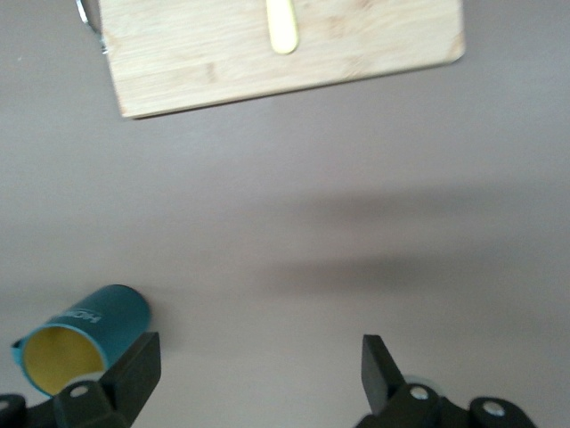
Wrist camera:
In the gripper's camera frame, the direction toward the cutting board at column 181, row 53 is up.
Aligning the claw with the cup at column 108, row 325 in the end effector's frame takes 16.1 centimetres left and 6.5 centimetres down.
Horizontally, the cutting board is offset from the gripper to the left.
